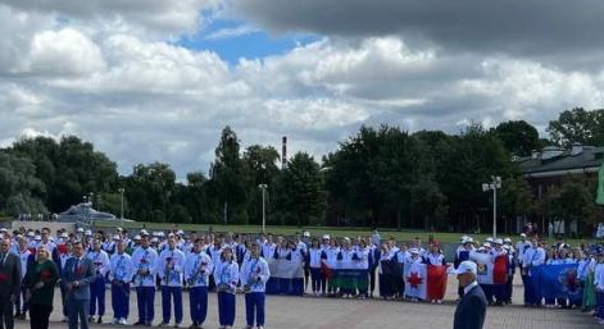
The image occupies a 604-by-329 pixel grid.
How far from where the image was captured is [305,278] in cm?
3501

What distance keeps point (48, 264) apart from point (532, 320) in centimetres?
1278

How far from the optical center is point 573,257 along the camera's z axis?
1208 inches

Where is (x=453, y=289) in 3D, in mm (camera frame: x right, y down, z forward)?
(5209, 4385, 37228)

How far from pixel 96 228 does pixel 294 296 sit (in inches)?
1255

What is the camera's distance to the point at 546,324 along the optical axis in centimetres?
2498

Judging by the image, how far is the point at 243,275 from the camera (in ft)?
73.7

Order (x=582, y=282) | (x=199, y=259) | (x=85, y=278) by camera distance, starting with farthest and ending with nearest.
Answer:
(x=582, y=282) → (x=199, y=259) → (x=85, y=278)

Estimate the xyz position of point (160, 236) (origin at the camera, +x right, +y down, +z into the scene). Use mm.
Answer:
(-4025, 2054, 29656)

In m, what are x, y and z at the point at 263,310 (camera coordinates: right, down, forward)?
(-0.81, 3.07, 21.98)

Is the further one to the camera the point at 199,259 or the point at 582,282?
the point at 582,282

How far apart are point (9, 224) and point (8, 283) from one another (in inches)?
2165

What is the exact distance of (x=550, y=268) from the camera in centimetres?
2982

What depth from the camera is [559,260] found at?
3007 centimetres

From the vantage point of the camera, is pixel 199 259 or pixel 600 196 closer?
pixel 199 259

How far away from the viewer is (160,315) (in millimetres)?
25894

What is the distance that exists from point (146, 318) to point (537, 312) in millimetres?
10711

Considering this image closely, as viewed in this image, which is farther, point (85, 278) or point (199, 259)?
point (199, 259)

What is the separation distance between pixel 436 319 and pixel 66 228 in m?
40.7

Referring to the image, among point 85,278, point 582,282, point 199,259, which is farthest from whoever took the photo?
point 582,282

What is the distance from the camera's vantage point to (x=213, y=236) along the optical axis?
33.1m

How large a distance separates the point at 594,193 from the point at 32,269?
222ft

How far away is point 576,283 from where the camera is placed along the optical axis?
29.2m
